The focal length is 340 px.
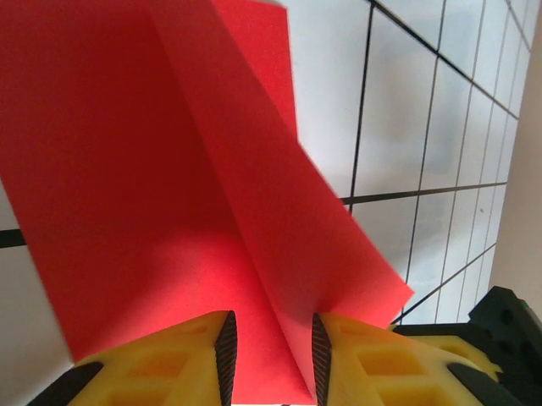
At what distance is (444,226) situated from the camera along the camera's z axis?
31.4 cm

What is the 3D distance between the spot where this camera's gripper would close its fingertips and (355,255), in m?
0.030

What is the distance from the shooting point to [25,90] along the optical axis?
0.235 feet

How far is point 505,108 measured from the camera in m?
0.435

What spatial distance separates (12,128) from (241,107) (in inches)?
2.05

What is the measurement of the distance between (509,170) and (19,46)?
68.7 cm

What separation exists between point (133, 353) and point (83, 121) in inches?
2.17

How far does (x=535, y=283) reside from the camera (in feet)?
1.865

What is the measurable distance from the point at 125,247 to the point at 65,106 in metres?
0.039

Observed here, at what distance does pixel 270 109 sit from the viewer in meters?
0.091

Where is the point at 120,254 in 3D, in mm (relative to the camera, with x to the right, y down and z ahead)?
(-41, 14, 93)

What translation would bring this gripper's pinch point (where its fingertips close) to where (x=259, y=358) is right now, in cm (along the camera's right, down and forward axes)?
(-0.6, 3.0, 4.6)

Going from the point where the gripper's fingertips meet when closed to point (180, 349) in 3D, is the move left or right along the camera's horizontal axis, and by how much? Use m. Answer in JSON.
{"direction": "left", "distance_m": 0.020}

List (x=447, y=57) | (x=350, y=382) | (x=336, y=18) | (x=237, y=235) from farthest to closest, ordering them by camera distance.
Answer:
(x=447, y=57) → (x=336, y=18) → (x=237, y=235) → (x=350, y=382)

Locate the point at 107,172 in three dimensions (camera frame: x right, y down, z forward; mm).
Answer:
(-42, -9, 87)

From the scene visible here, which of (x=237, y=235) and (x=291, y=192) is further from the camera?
(x=237, y=235)

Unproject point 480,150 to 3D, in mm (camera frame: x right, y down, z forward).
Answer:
(236, -61, 371)

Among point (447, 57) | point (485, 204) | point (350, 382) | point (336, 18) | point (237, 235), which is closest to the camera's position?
point (350, 382)

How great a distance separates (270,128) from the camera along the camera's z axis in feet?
0.301

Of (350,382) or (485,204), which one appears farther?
(485,204)

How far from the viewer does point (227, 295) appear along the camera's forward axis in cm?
12.4

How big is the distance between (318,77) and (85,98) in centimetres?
9.5

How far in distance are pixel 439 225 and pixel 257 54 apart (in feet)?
0.842

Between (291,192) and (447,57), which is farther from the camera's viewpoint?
(447,57)

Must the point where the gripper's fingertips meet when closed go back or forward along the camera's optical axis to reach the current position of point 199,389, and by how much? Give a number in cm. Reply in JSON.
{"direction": "back", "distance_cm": 3.7}

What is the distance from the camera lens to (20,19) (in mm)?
69

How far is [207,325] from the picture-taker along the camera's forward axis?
81mm
